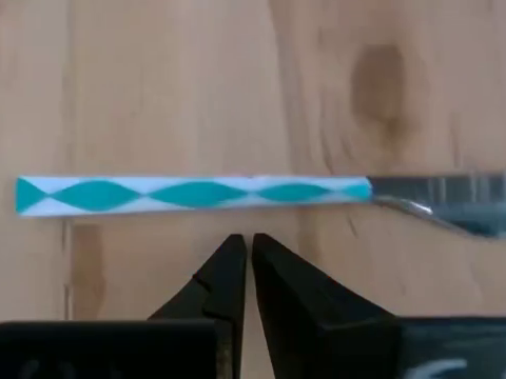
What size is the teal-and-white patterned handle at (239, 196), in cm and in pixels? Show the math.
Actual span ≈ 12.4 cm
Endpoints: (16, 196), (371, 196)
Apparent span = 371 - 16 = 355 px
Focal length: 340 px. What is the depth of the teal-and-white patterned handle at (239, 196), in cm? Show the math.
Depth = focal length · actual span / apparent span = 340 · 12.4 / 355 = 11.9 cm
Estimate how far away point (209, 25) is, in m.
0.127
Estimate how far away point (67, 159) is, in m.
0.132
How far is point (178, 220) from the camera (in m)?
0.120
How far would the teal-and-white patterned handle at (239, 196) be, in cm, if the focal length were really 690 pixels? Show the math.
Depth = focal length · actual span / apparent span = 690 · 12.4 / 355 = 24.1 cm
